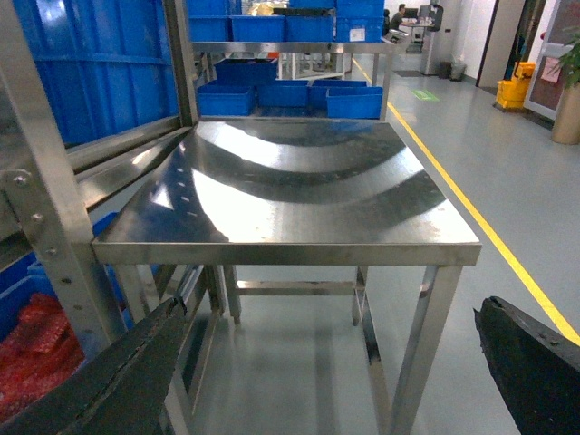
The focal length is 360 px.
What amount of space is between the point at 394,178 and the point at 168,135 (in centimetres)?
55.5

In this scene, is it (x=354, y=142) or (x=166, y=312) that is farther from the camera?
(x=354, y=142)

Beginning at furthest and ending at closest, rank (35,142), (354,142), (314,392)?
(314,392), (354,142), (35,142)

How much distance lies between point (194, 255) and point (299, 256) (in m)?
0.148

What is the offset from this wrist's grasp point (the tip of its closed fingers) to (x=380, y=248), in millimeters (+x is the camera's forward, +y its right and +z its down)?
(403, 106, 10)

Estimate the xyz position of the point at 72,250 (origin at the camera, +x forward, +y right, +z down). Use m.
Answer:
(0.462, -0.286, 0.033)

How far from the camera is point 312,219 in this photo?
564 mm

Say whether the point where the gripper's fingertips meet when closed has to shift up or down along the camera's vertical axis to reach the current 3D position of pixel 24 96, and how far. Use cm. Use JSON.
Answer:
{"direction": "up", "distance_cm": 15.6}

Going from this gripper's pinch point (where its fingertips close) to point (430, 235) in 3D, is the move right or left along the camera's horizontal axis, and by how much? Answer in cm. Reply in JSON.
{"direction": "right", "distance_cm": 18.2}

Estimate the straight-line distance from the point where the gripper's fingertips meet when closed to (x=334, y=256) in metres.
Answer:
0.413

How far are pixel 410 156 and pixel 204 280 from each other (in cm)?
86.4

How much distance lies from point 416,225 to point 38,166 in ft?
1.608

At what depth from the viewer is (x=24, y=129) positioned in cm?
37.9

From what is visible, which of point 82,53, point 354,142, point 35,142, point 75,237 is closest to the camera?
point 35,142

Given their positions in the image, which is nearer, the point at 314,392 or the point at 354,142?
the point at 354,142

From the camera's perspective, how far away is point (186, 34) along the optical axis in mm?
921

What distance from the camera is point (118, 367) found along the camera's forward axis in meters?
0.070

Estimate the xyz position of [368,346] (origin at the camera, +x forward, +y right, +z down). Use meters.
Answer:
(1.094, 0.215, 0.366)

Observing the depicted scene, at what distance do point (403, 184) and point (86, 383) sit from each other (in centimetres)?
66.4

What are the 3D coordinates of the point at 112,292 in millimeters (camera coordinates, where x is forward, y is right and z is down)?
(563, -285, 104)

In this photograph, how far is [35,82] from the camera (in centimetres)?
38.8

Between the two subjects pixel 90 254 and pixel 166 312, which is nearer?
pixel 166 312

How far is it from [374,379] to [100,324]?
0.751 m

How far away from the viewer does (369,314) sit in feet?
3.951

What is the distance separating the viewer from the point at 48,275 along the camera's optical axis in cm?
48.2

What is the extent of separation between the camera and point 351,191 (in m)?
0.653

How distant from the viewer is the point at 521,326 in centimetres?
8.7
